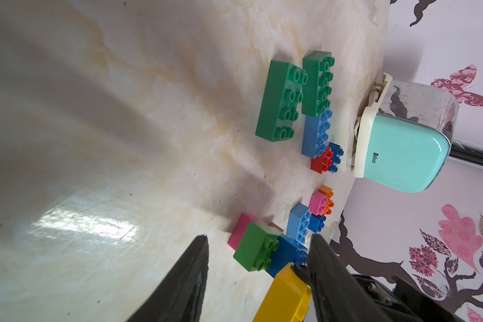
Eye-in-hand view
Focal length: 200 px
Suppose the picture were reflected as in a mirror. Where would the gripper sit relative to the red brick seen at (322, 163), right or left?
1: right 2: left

1

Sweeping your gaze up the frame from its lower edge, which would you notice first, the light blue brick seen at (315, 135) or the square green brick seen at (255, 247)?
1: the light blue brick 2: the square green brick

2

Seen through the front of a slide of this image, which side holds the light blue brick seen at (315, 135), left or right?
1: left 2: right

2

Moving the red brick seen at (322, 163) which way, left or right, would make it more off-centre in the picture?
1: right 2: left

1

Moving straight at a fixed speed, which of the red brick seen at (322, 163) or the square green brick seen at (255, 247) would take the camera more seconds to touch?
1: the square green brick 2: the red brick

2

